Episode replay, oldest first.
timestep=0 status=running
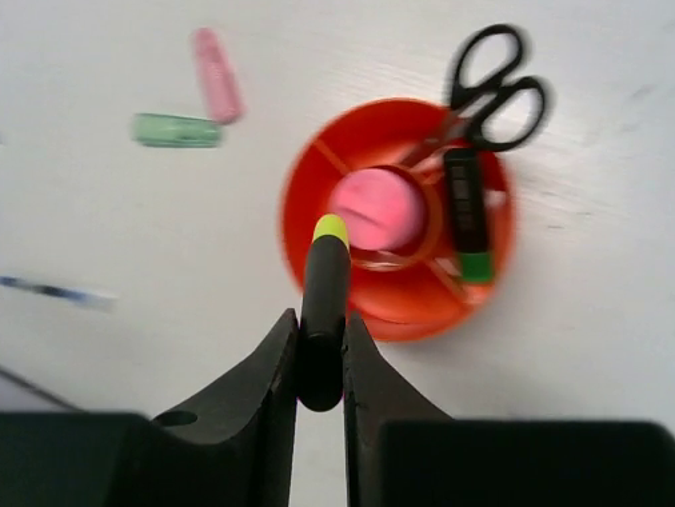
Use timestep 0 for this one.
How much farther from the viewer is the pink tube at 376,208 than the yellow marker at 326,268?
9.0 cm

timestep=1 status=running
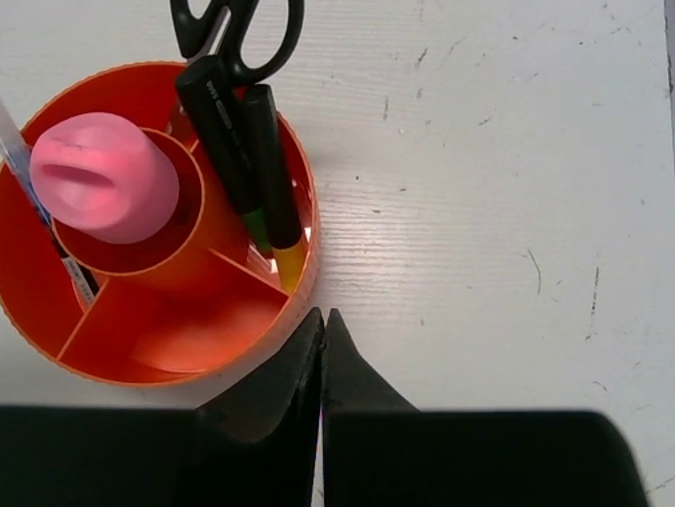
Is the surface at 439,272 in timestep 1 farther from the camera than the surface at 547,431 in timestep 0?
yep

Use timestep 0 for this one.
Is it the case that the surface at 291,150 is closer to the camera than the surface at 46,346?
yep

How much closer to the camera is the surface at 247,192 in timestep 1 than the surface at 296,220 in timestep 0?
12.0 cm

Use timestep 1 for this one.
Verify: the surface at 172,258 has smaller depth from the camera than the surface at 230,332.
yep

